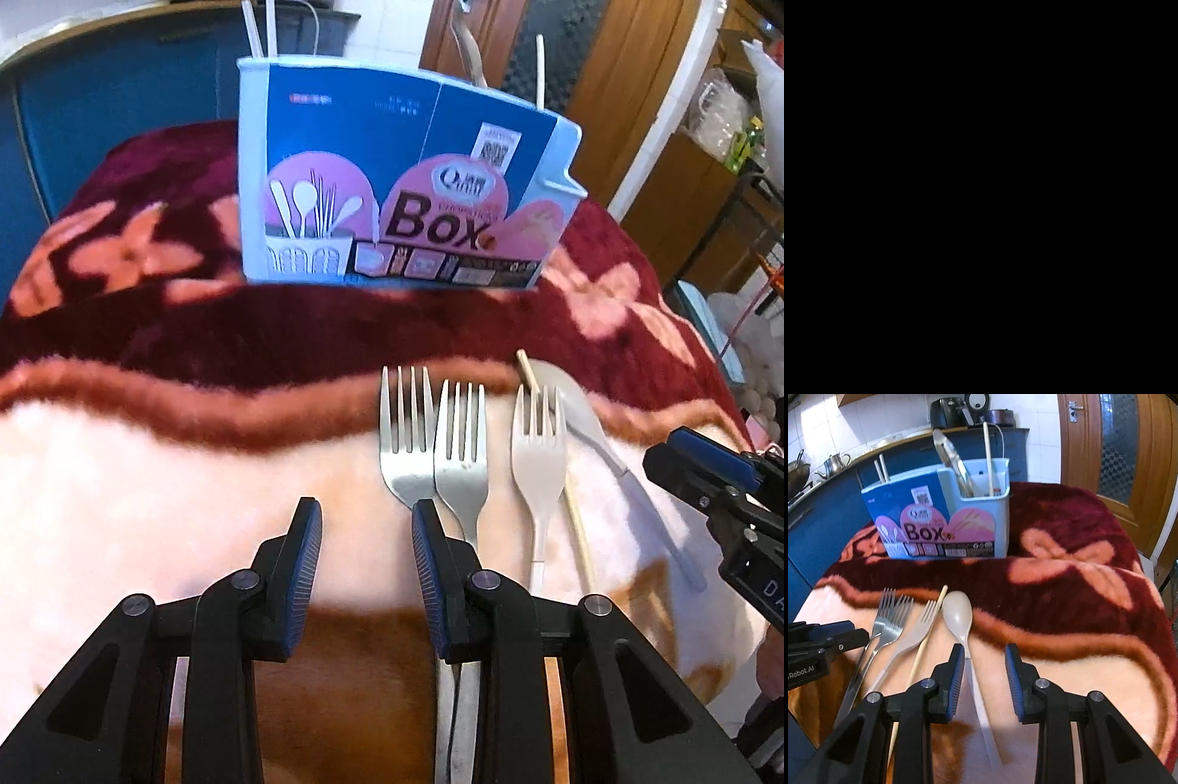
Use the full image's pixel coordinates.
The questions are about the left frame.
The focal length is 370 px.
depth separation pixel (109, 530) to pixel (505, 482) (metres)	0.044
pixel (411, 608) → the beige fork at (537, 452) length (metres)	0.083
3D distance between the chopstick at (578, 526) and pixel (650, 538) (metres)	0.053
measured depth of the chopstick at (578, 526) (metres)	0.141
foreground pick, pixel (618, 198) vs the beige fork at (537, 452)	beige fork at (537, 452)
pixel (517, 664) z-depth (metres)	0.051
